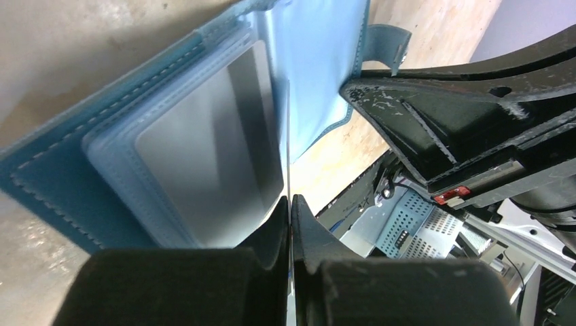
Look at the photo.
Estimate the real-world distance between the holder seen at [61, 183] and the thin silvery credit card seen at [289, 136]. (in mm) Estimated: 94 millimetres.
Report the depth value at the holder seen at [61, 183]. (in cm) About 6.4 centimetres.
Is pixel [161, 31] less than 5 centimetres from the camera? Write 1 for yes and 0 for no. 0
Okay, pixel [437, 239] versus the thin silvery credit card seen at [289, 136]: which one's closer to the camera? the thin silvery credit card seen at [289, 136]
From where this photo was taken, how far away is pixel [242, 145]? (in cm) 11.1 centimetres.
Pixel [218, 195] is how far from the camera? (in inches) Depth: 4.3 inches.
